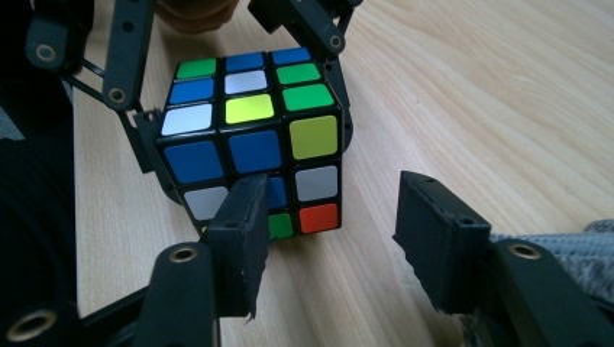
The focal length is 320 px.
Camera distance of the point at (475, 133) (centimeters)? 18.5 centimeters
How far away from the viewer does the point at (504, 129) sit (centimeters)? 18.8 centimeters
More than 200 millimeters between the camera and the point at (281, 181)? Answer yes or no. no
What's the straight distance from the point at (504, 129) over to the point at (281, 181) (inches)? 6.4 inches
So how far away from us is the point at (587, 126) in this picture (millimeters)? 191 millimeters
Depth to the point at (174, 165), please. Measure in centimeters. 8.3 centimeters
